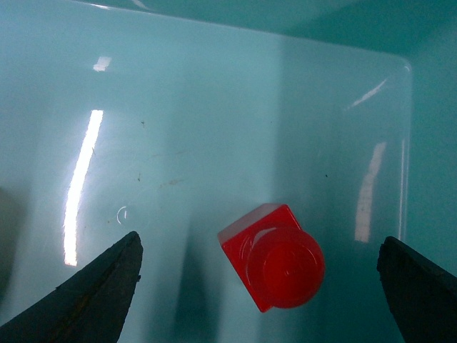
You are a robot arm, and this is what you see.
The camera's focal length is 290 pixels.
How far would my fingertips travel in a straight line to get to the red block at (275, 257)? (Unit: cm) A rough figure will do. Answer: Roughly 1 cm.
